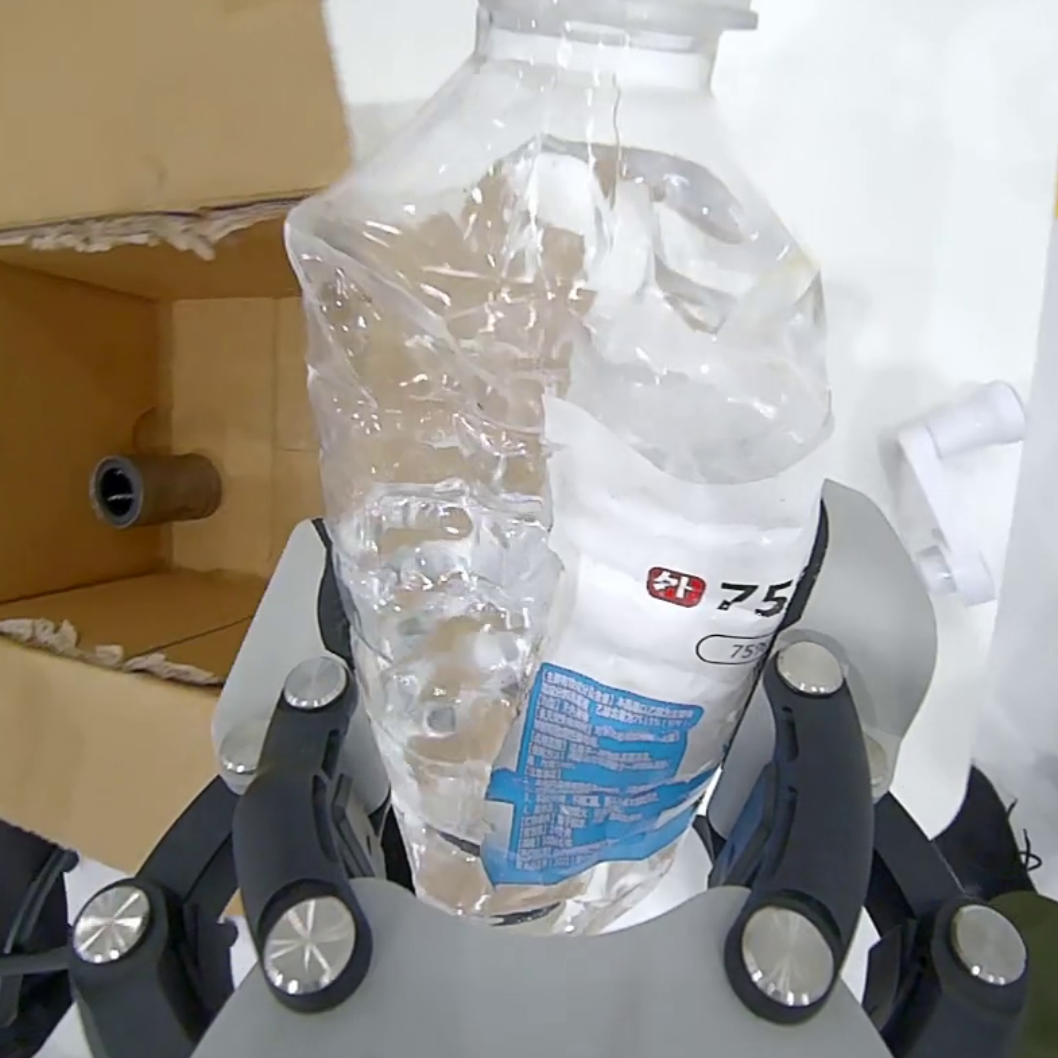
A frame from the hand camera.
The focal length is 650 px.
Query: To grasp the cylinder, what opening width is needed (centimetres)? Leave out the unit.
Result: 4.9
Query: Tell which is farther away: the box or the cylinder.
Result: cylinder
